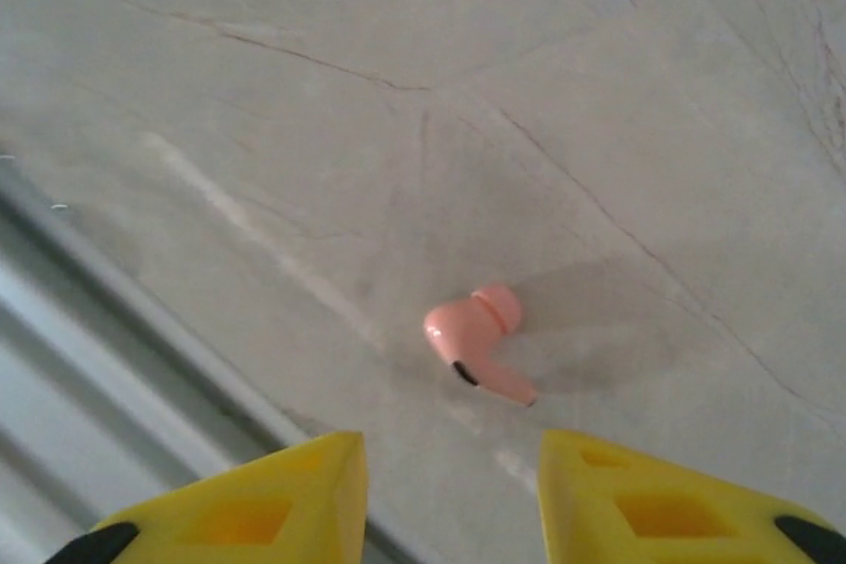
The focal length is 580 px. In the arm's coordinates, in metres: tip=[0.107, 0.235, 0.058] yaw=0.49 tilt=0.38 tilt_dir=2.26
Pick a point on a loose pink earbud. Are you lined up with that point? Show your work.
Loose pink earbud: pixel (477, 337)
Where the gripper would land: (462, 383)
Offset right in the picture ≈ 0.003 m
Offset up in the picture ≈ 0.010 m
Picture right, in the arm's axes = (cos(yaw), sin(yaw)) = (cos(0.49), sin(0.49)) = (0.882, 0.471)
Picture up, in the arm's axes = (-sin(yaw), cos(yaw)) = (-0.471, 0.882)
Move = offset right × picture right + offset up × picture up = 0.003 × (0.882, 0.471) + 0.010 × (-0.471, 0.882) = (-0.002, 0.010) m
New position = tip + move = (0.107, 0.235) + (-0.002, 0.010) = (0.105, 0.245) m
Distance to move = √((-0.002)² + 0.010²) = 0.010 m
Lined up (within 0.02 m)? 0.010 < 0.02, so yes
